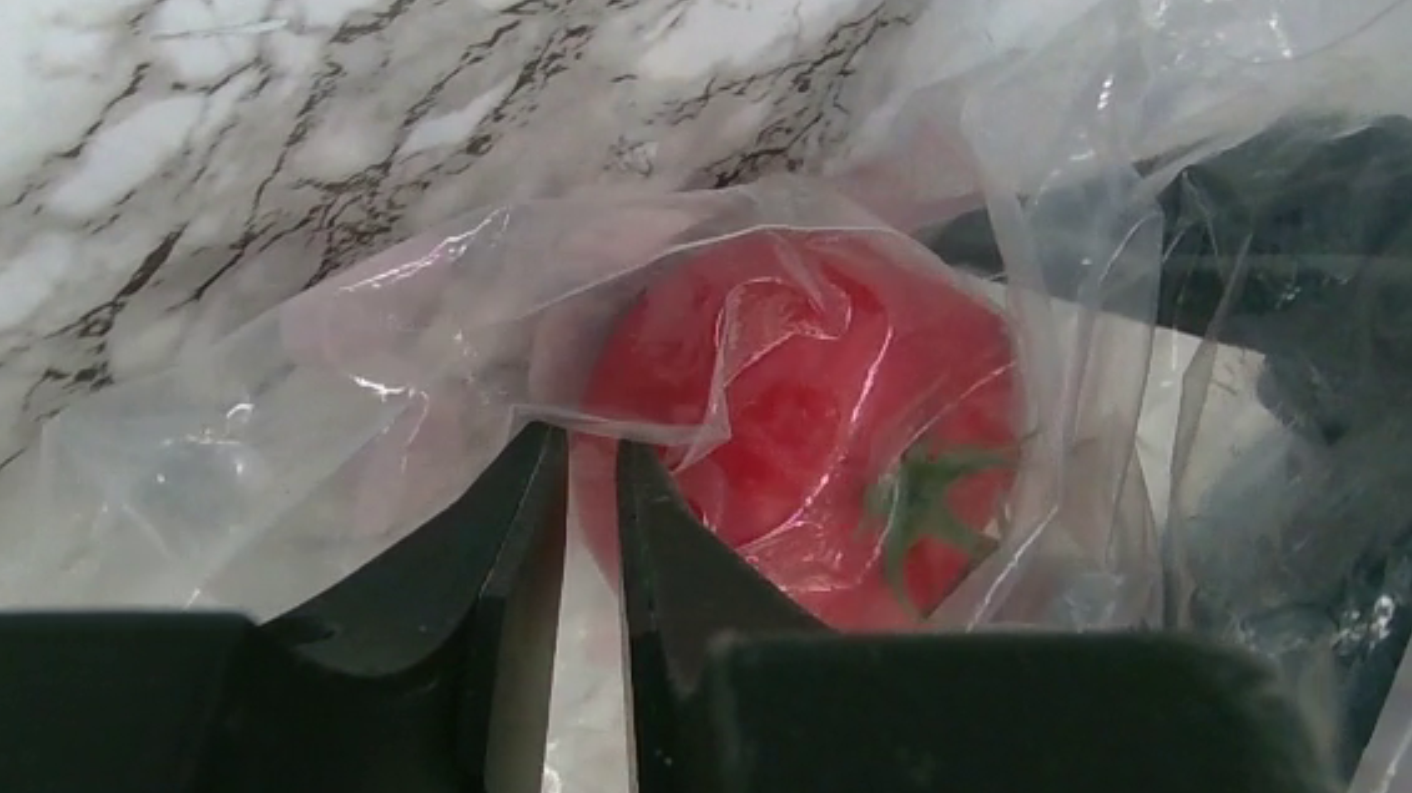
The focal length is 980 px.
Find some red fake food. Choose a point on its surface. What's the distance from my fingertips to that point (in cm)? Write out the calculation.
Where the fingertips would meet: at (583, 459), depth ≈ 14.9 cm
Red fake food: at (854, 367), depth ≈ 16.2 cm
Ahead = object depth − fingertip depth = 16.2 − 14.9 = 1.3 cm
Right of the fingertips ≈ 4.4 cm
Down from the fingertips ≈ -1.4 cm
Total distance = √(ahead² + right² + down²) = √(1.3² + 4.4² + (-1.4)²) = 4.8 cm
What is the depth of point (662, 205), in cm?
18.8
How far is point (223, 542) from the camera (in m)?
0.17
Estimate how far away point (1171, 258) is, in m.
0.17
